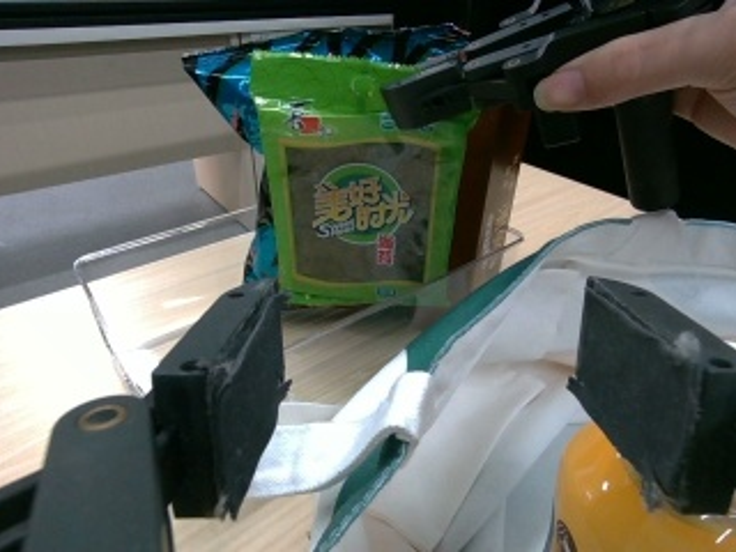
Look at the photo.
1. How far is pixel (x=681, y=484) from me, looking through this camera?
~7 centimeters
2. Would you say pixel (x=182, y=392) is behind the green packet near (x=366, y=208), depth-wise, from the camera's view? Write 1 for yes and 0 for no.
0
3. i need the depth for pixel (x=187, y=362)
~7 centimeters
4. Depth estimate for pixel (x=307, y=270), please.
~30 centimeters
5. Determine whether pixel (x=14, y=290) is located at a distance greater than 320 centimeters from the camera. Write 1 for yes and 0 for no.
0
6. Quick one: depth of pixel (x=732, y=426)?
~7 centimeters
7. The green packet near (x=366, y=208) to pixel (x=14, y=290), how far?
~160 centimeters
